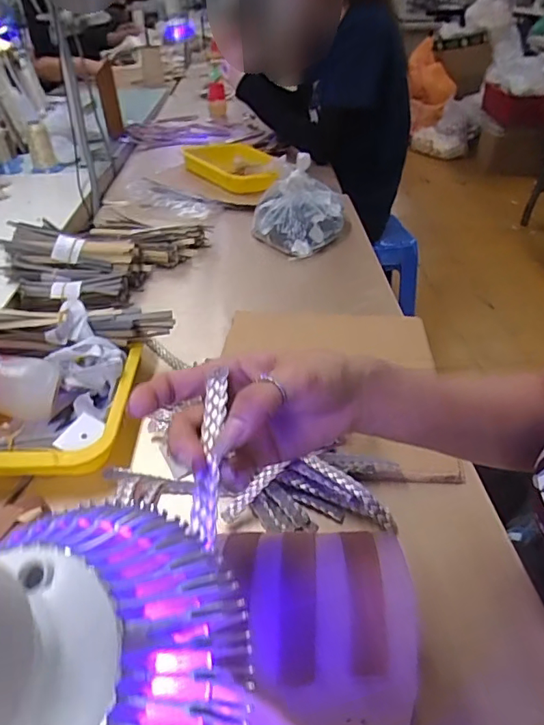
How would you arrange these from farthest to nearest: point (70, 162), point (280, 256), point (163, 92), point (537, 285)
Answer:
point (537, 285) > point (163, 92) > point (70, 162) > point (280, 256)

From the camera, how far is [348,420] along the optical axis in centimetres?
32.2

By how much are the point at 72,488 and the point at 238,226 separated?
612 millimetres

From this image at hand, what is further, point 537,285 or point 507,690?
point 537,285

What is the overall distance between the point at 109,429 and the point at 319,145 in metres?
1.031

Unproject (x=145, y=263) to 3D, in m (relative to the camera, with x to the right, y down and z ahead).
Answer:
(-0.197, -0.155, 0.799)

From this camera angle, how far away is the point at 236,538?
1.146 feet

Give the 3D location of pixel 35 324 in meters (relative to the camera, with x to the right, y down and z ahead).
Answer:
(-0.268, -0.043, 0.583)

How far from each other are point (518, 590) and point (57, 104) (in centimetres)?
194.2

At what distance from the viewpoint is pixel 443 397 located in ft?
1.160

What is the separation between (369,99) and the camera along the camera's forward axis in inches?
48.58

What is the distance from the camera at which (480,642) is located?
15.16 inches

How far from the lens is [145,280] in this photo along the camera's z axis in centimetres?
79.3

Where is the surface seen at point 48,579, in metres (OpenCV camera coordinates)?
(-0.047, 0.046, 0.109)

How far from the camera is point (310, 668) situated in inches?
11.30

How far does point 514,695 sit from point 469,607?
2.52 inches

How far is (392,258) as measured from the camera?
1.522 meters

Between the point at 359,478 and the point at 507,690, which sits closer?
the point at 507,690

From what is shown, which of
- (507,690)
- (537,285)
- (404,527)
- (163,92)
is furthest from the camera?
(537,285)

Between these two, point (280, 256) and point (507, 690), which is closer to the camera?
point (507, 690)

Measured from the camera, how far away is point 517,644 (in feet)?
1.247

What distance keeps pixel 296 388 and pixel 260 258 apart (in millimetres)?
638

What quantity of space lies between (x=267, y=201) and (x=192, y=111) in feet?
3.306
